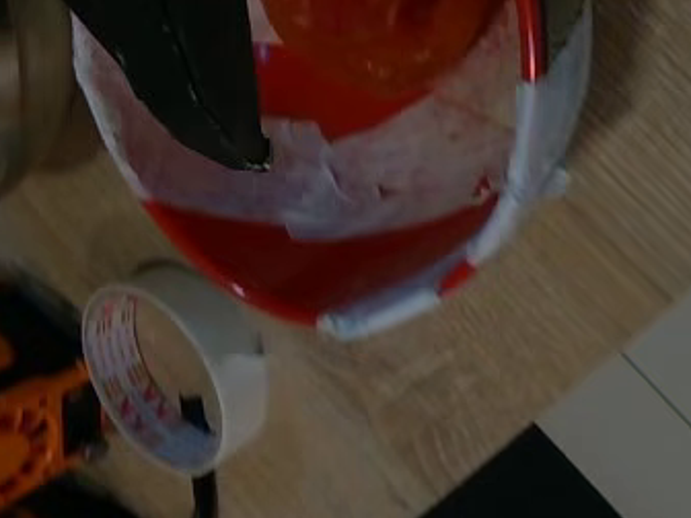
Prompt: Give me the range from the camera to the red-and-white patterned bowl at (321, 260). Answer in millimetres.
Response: 248 mm

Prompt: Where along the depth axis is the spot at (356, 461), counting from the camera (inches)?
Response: 15.2 in

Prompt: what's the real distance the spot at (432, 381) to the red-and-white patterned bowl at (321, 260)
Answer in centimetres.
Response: 11.0 cm

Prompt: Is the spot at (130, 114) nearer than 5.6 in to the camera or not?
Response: no

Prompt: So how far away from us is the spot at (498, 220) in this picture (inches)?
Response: 7.8 in

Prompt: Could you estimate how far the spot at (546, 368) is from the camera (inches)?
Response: 11.8 in

